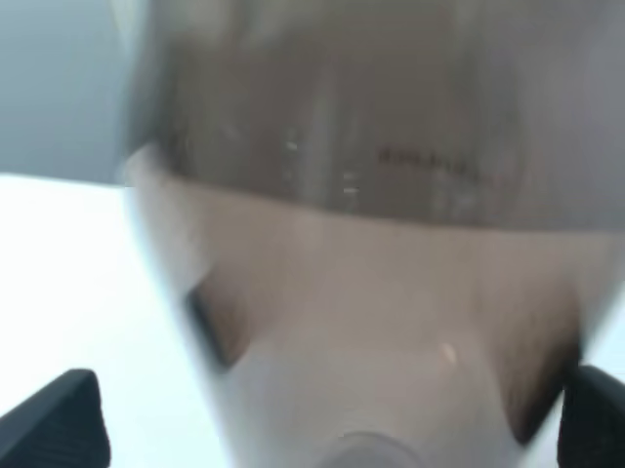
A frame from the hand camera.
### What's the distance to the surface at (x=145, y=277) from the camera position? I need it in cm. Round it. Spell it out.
twenty-nine centimetres

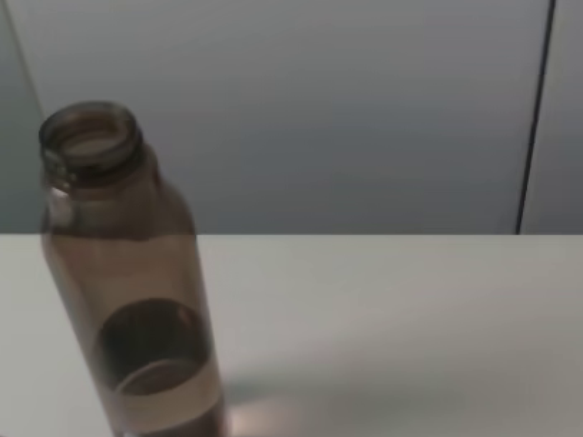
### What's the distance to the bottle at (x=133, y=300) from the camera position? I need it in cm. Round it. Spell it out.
thirty-nine centimetres

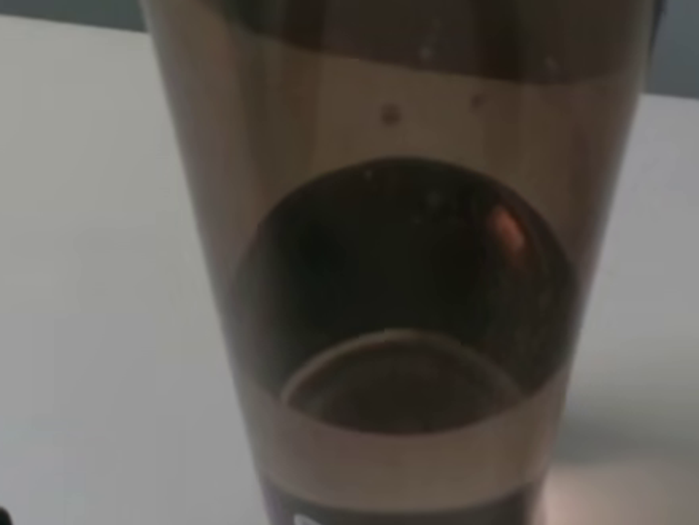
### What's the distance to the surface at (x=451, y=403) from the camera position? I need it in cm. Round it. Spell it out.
sixteen centimetres

